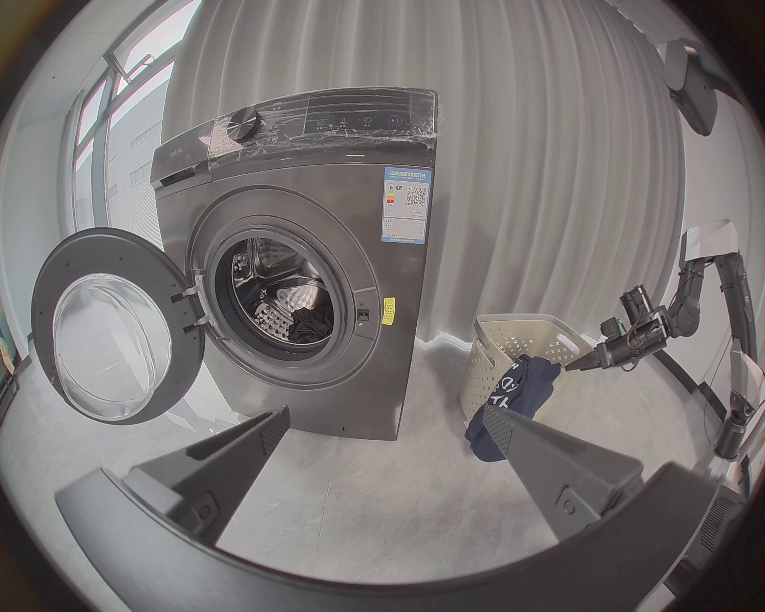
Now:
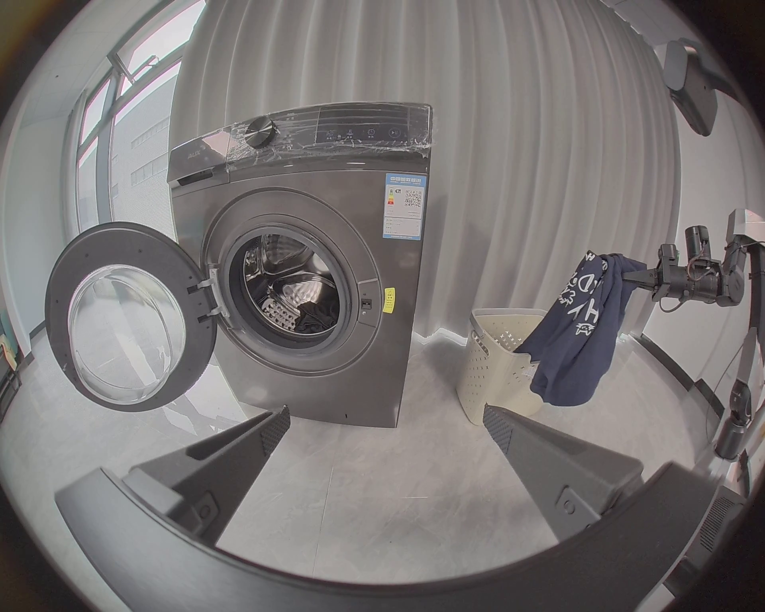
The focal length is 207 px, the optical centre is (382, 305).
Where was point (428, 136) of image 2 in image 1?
[433, 125]
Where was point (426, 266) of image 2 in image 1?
[428, 269]
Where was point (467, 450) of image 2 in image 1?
[470, 462]
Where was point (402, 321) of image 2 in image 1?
[403, 330]
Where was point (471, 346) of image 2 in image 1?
[476, 355]
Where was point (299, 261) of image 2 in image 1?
[293, 264]
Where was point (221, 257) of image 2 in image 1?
[206, 263]
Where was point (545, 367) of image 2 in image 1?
moved
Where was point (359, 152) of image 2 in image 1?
[353, 143]
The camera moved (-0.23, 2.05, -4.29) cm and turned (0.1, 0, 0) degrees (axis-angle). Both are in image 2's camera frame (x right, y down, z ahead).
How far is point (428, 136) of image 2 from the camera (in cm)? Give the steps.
Same point in image 1: (433, 125)
Lens distortion: too large to triangulate
Depth ~ 26.7 cm
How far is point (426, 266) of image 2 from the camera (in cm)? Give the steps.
Same point in image 1: (428, 269)
Lens distortion: small
Corrected for the turn = (428, 269) rotated by (-0.1, 0, 0) degrees = (428, 269)
Shift in y = 269 - 266 = 3 px, too small to triangulate
Depth ~ 95.0 cm
